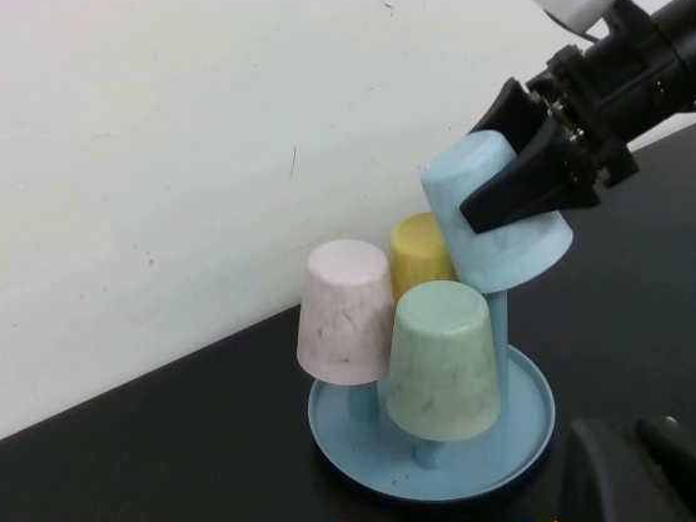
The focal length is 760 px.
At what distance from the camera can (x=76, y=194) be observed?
59.0cm

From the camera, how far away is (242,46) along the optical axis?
2.079 feet

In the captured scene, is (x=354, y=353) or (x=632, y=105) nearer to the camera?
(x=632, y=105)

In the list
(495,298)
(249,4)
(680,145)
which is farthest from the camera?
(680,145)

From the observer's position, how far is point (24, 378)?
0.62m

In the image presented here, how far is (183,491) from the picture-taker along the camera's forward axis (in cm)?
55.9

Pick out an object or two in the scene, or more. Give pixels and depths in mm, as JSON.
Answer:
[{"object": "inverted cup", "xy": [508, 253], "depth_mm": 480}]

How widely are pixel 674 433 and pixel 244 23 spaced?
1.901 feet

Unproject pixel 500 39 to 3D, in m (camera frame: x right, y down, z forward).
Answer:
(0.161, -0.235, 0.823)

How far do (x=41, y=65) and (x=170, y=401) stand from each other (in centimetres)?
28.6

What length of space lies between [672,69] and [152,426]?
459 mm

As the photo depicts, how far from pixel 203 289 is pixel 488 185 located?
0.34 m

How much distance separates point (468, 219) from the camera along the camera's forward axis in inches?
18.31

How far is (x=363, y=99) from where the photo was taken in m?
0.73

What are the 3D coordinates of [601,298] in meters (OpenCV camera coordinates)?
(0.244, 0.036, 0.743)

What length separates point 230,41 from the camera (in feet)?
2.05

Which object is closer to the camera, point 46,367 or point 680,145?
point 46,367

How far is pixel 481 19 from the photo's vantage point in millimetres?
793
